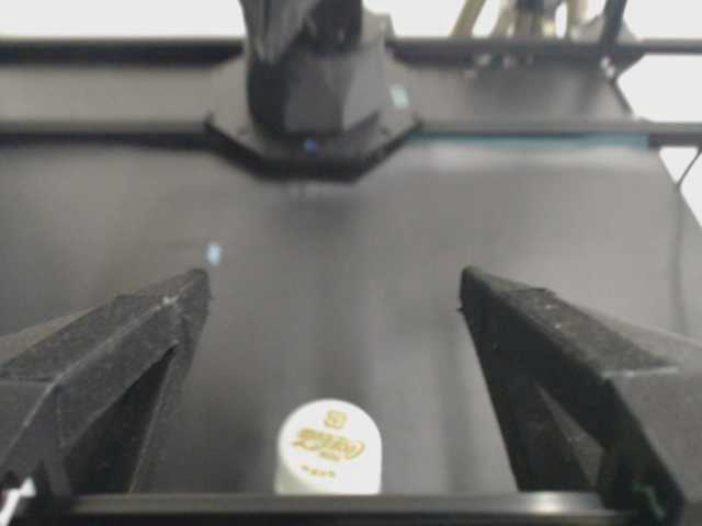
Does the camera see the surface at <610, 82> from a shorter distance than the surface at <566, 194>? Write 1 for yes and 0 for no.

0

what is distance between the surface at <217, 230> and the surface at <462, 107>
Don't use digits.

two hundred sixty-eight millimetres

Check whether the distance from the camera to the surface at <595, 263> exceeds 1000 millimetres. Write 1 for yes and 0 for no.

0

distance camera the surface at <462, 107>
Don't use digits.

six hundred forty-three millimetres

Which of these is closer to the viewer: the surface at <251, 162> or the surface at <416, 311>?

the surface at <416, 311>

